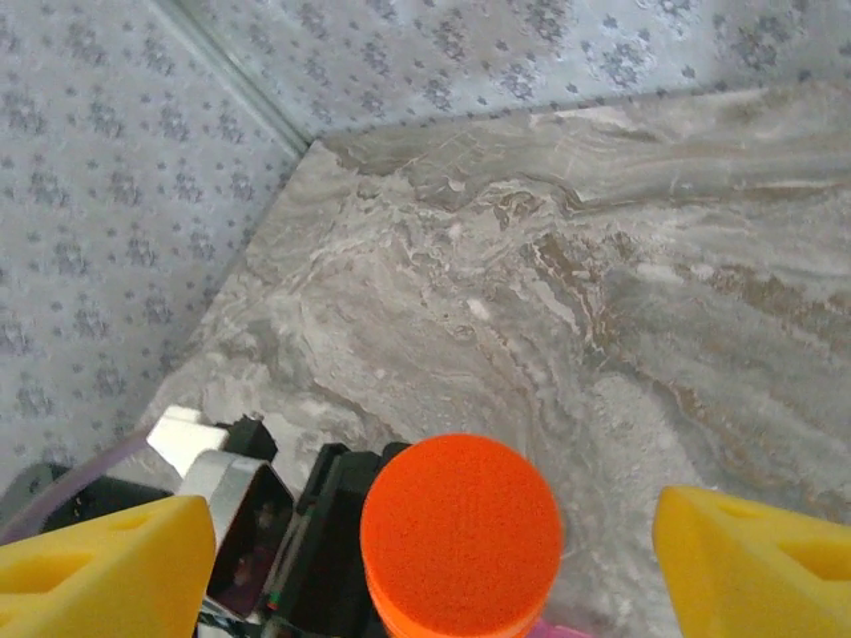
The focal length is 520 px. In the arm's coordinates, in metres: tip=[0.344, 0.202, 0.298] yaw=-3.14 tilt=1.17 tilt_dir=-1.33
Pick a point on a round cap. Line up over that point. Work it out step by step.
Round cap: at (459, 524)
Where the gripper would land: (510, 558)
Error right in the picture ≈ -0.010 m
Error up in the picture ≈ 0.008 m
Picture right, in the arm's axes = (cos(yaw), sin(yaw)) = (cos(-3.14), sin(-3.14)) = (-1.000, -0.002)
Picture up, in the arm's axes = (-sin(yaw), cos(yaw)) = (0.002, -1.000)
Move = error right * picture right + error up * picture up = -0.010 * (-1.000, -0.002) + 0.008 * (0.002, -1.000) = (0.010, -0.008) m
Goal = tip + move = (0.344, 0.202) + (0.010, -0.008) = (0.354, 0.194) m
Distance to move = sqrt(0.010^2 + (-0.008)^2) = 0.013 m
Lined up already (within 0.02 m)? 0.013 < 0.02, so yes
